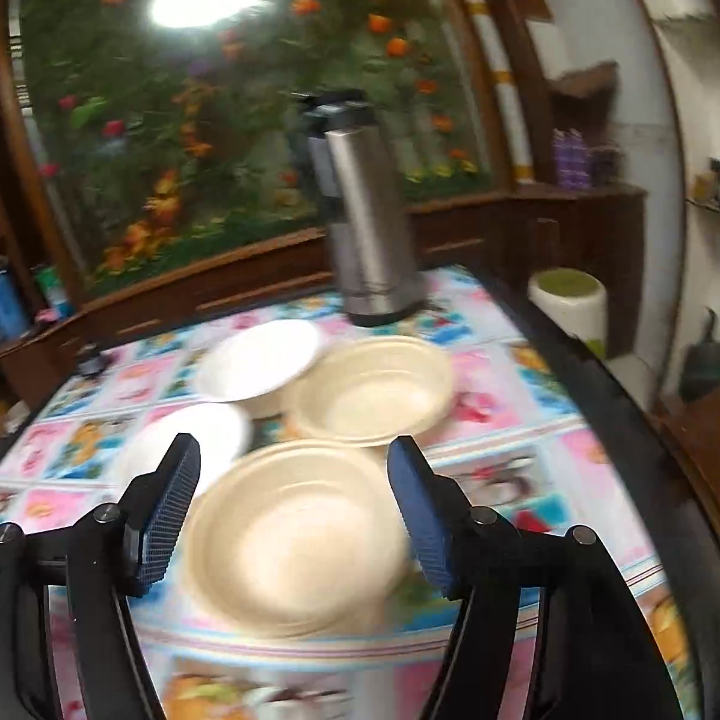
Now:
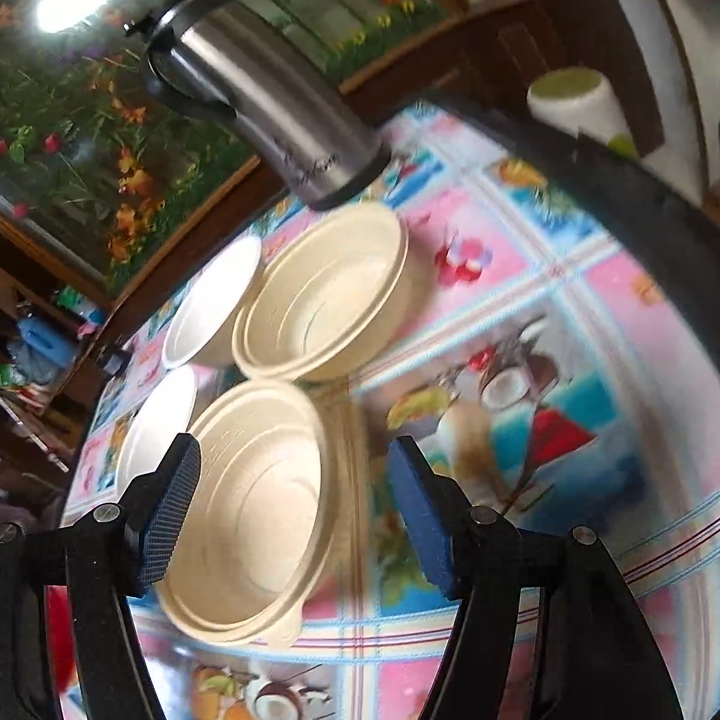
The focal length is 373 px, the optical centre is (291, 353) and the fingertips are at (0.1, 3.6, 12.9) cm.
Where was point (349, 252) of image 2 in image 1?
[398, 370]
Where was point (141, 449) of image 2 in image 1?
[140, 453]
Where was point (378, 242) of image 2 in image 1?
[420, 371]
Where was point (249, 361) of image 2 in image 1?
[310, 424]
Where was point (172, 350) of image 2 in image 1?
[211, 386]
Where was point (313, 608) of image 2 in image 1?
[330, 627]
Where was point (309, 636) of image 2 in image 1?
[322, 648]
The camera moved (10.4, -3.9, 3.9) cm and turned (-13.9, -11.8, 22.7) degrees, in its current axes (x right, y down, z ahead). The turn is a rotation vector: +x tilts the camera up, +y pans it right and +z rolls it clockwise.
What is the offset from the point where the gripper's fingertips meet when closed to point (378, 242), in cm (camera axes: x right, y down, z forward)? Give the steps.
Match in image 1: (420, 371)
Lens distortion: small
Corrected for the turn = (420, 371) rotated by (13.9, 11.8, -22.7) degrees = (496, 203)
Disparity in x = 496 - 378 = 118 px
Pixels from centre = 496 - 291 = 205 px
Depth = (focal length × move right - pixels from centre × move ahead) / disparity = (373 × 10.4 - 205 × 3.9) / 118 = (3879.2 - 799.5) / 118 = 3079.7 / 118 = 26.1 cm
Right of the camera ≈ 6.3 cm
Down from the camera ≈ -8.1 cm
From the fingertips = (right, down, depth) - fingertips = (6.3, -8.1, 26.1) - (0.1, 3.6, 12.9) = (6.2, -11.7, 13.2) cm
Between the fingers? no
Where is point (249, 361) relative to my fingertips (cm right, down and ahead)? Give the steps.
Match in image 1: (310, 424)
Lens distortion: small
Corrected for the turn = (310, 424) rotated by (13.9, 11.8, -22.7) degrees = (395, 307)
Disparity in x = 395 - 249 = 146 px
Pixels from centre = 395 - 291 = 104 px
Depth = (focal length × move right - pixels from centre × move ahead) / disparity = (373 × 10.4 - 104 × 3.9) / 146 = (3879.2 - 405.6) / 146 = 3473.6 / 146 = 23.8 cm
Right of the camera = (x - centre x) × depth / focal length = (249 - 291) × 23.8 / 373 = -2.7 cm
Down from the camera = (y - centre y) × depth / focal length = (361 - 353) × 23.8 / 373 = 0.5 cm
From the fingertips = (right, down, depth) - fingertips = (-2.7, 0.5, 23.8) - (0.1, 3.6, 12.9) = (-2.8, -3.1, 10.9) cm
Between the fingers? no
